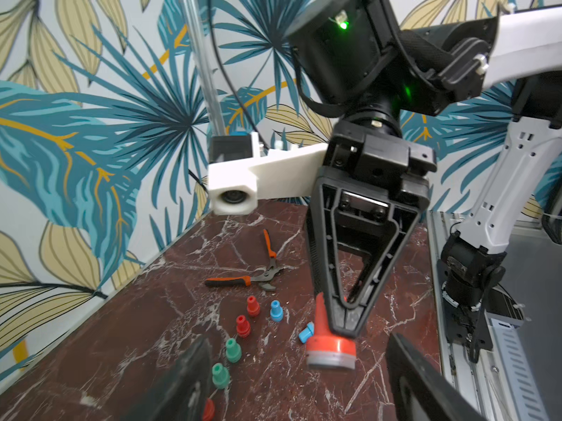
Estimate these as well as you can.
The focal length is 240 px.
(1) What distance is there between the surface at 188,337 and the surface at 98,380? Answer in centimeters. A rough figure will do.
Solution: Just about 15 centimeters.
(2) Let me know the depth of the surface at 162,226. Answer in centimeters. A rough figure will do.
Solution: Somewhere near 75 centimeters.
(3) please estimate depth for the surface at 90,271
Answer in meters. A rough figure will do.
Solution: Approximately 0.59 meters.
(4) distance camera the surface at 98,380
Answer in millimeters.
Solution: I'd say 446 millimeters.
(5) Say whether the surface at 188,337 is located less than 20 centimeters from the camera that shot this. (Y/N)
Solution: N.
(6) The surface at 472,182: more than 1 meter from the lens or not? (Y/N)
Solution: N.
